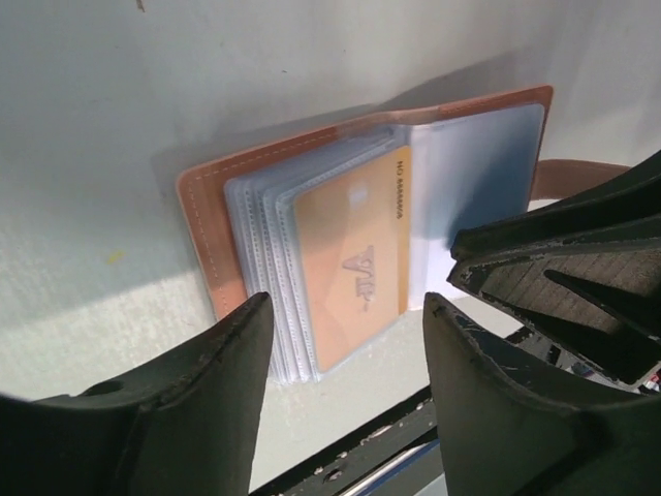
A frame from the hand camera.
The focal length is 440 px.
Question: Is it the tan credit card seen at (351, 258) or the surface at (248, 432) that's closer to the camera?
Answer: The surface at (248, 432) is closer to the camera.

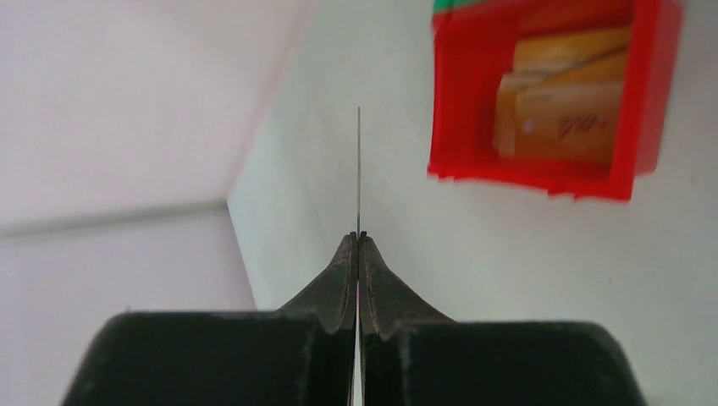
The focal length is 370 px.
Question: Is it the surface at (317, 98) or the surface at (218, 281) that's closer to the camera?
Answer: The surface at (317, 98) is closer to the camera.

